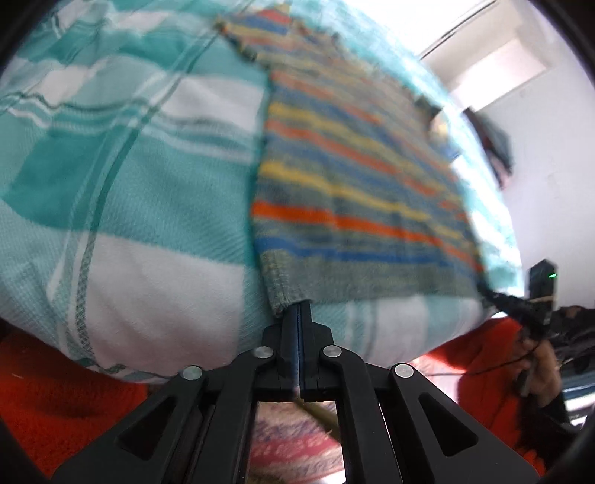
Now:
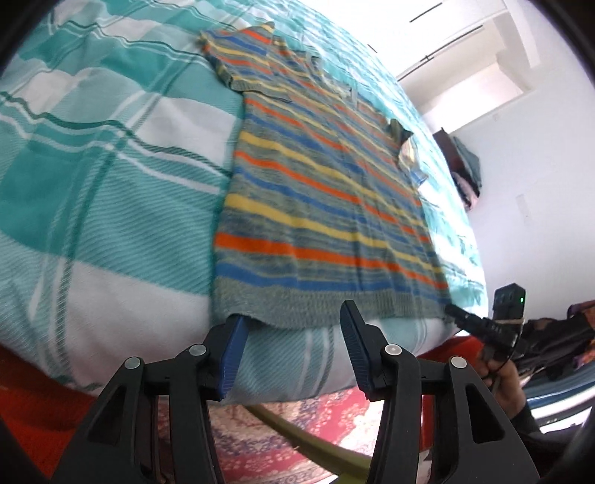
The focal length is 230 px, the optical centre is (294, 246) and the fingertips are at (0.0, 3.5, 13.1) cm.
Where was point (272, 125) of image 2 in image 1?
[302, 97]
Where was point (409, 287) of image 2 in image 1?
[451, 263]
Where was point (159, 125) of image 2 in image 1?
[185, 100]
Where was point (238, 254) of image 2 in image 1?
[277, 223]
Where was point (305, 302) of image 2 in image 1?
[347, 273]
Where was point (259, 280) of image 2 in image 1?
[299, 251]
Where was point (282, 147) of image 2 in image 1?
[314, 118]
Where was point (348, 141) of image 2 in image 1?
[379, 114]
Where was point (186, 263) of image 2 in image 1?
[219, 231]
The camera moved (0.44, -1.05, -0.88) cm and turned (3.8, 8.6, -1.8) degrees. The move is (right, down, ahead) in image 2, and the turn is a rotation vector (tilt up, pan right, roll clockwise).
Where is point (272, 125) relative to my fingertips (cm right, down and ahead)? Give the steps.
Same point in image 1: (302, 97)
Lens distortion: too large to triangulate
Depth by eye ≈ 20.8 cm
Right of the camera ≈ -2.2 cm
Down from the camera ≈ -12.2 cm
From the fingertips = (right, down, depth) - fingertips = (-2.2, -12.2, 20.8) - (0.0, 3.5, 13.1) = (-2.2, -15.7, 7.7) cm
Between the fingers? no
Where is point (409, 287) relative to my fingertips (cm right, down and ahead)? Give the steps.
Same point in image 1: (451, 263)
Lens distortion: too large to triangulate
Depth by eye ≈ 25.1 cm
Right of the camera ≈ 14.0 cm
Down from the camera ≈ 5.0 cm
From the fingertips = (right, down, depth) - fingertips = (14.0, 5.0, 25.1) - (0.0, 3.5, 13.1) = (14.0, 1.5, 12.0) cm
Between the fingers? no
